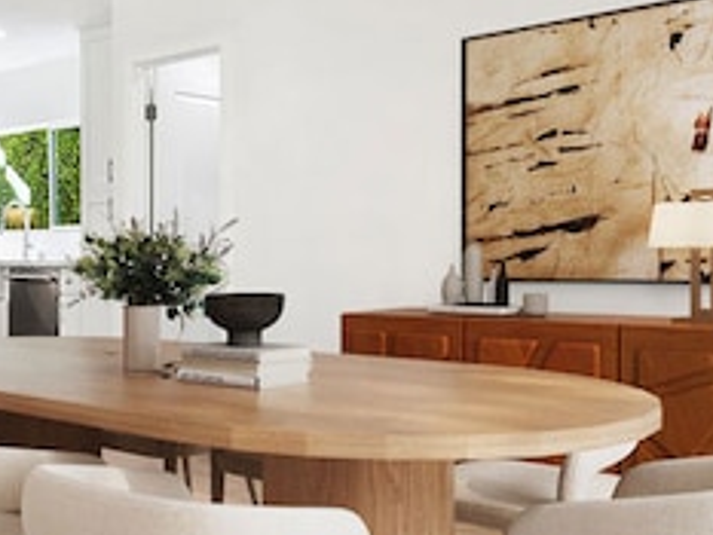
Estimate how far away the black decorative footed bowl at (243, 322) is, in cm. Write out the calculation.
Edges: (201, 309), (284, 309)
Actual span ≈ 19.1 cm
Span in the image = 284 − 201 = 83 px
Focal length ≈ 1020 px
Distance from the camera = focal length × actual span ÷ span in the image = 1020 × 19.1 ÷ 83 = 234.7 cm
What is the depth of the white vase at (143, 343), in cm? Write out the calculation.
Edges: (144, 305), (142, 372)
Actual span ≈ 16.7 cm
Span in the image = √((144 − 142)² + (372 − 305)²) = 67 px
Distance from the camera = focal length × actual span ÷ span in the image = 1020 × 16.7 ÷ 67 = 254.2 cm
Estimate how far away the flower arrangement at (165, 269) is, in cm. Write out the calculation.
Edges: (72, 272), (226, 266)
Actual span ≈ 37.5 cm
Span in the image = √((226 − 72)² + (272 − 266)²) = 154 px
Distance from the camera = focal length × actual span ÷ span in the image = 1020 × 37.5 ÷ 154 = 248.4 cm
